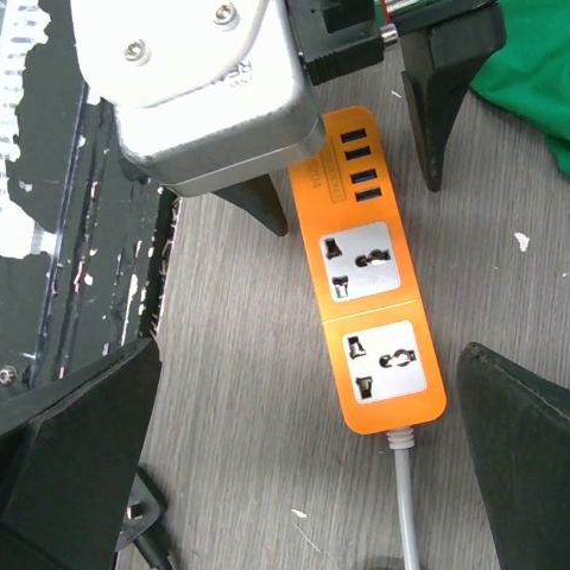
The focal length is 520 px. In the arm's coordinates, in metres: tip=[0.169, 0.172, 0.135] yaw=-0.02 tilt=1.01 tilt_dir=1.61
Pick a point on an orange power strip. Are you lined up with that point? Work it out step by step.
Orange power strip: pixel (387, 374)
Going straight down, the gripper lands at: (326, 355)
Error right in the image ~ 0.028 m
Error up in the image ~ -0.008 m
Image right, in the arm's axes = (cos(yaw), sin(yaw)) = (cos(-0.02), sin(-0.02)) = (1.000, -0.020)
Image up, in the arm's axes = (-sin(yaw), cos(yaw)) = (0.020, 1.000)
Move = error right * image right + error up * image up = 0.028 * (1.000, -0.020) + (-0.008) * (0.020, 1.000) = (0.028, -0.009) m
Goal = tip + move = (0.169, 0.172) + (0.028, -0.009) = (0.197, 0.163) m
Distance to move = sqrt(0.028**2 + (-0.009)**2) = 0.029 m
Lined up (within 0.02 m)? 0.029 >= 0.02, so no
